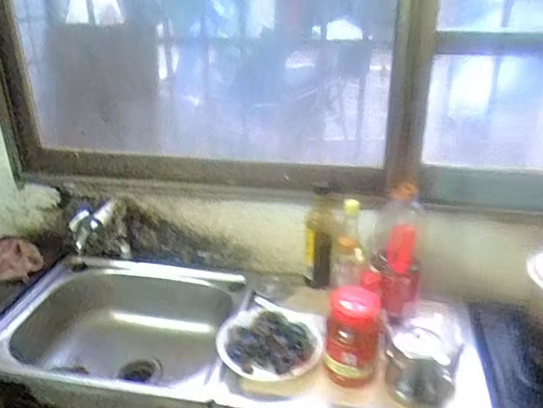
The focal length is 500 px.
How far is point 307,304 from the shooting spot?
1.165m

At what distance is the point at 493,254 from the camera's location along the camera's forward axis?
1.141 meters

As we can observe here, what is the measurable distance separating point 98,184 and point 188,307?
37.8 cm

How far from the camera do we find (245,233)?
1.249 meters

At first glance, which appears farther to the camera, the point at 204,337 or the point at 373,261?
the point at 204,337

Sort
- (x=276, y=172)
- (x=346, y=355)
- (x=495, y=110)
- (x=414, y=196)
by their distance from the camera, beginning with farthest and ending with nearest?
(x=495, y=110)
(x=276, y=172)
(x=414, y=196)
(x=346, y=355)

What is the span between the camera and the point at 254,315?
41.43 inches

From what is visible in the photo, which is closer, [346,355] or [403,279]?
[346,355]

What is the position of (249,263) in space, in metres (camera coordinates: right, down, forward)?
(-0.057, 0.153, 1.292)

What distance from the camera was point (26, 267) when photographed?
118.9 centimetres

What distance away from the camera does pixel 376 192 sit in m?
1.046

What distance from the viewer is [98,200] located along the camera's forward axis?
124.6 cm

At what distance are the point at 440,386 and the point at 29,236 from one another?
109.2cm

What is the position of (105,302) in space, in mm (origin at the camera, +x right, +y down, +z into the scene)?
(-420, 250, 1264)

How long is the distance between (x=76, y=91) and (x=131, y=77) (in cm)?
13.3

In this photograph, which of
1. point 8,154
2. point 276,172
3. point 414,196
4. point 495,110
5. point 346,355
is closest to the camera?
point 346,355

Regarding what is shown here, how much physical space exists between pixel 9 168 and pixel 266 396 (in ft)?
2.839

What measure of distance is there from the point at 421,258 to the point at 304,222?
11.21 inches

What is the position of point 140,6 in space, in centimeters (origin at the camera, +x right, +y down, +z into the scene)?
(-34.6, -52.0, 131.9)

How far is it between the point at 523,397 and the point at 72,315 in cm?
100.7

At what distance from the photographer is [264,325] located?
3.323 feet

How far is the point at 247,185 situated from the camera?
3.812 ft

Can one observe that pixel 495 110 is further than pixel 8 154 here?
Yes
